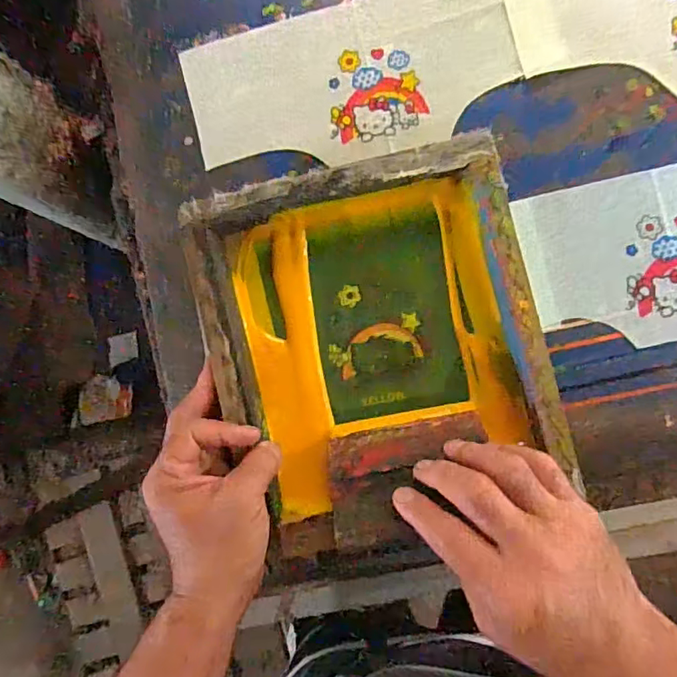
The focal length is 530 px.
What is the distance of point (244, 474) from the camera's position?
37.1 centimetres

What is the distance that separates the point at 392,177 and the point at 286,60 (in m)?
0.153

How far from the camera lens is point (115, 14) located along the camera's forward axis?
48.2 cm

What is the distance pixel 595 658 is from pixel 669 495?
17.1 cm

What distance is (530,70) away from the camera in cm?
43.1

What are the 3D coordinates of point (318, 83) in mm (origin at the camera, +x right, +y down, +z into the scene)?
(-17, -216, 452)

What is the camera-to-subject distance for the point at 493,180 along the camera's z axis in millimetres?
394

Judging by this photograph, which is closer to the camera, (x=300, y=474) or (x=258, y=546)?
(x=258, y=546)

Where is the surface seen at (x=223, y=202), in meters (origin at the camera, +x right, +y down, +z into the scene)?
(-0.089, -0.105, 0.414)

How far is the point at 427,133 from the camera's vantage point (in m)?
0.436

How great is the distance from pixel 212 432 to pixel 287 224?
0.176 meters

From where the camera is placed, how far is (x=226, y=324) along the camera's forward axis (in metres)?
0.413

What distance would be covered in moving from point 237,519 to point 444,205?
28.3 cm

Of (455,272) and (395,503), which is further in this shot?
(455,272)

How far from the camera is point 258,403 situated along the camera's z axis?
17.01 inches

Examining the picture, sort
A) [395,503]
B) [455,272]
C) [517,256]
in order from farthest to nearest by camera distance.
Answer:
[455,272], [517,256], [395,503]

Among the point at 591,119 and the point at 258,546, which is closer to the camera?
the point at 258,546

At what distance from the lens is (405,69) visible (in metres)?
0.445

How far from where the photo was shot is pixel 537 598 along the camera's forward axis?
0.943 ft

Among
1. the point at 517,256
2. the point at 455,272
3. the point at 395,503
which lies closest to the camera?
the point at 395,503

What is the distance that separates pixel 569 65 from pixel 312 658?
19.17 inches

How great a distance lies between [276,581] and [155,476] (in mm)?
117

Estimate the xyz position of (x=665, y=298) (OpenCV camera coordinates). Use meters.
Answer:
(0.254, -0.031, 0.415)
